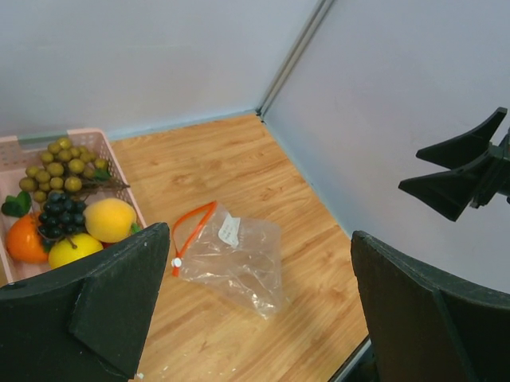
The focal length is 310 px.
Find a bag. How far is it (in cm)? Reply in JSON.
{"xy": [227, 254], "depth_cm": 59.6}
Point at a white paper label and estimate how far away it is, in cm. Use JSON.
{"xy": [227, 234], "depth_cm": 60.8}
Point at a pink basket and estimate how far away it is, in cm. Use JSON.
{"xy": [17, 157], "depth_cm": 58.0}
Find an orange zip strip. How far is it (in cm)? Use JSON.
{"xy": [199, 227], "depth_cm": 57.4}
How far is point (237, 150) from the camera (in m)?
0.90
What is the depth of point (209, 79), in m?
0.80
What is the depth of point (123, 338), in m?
0.10
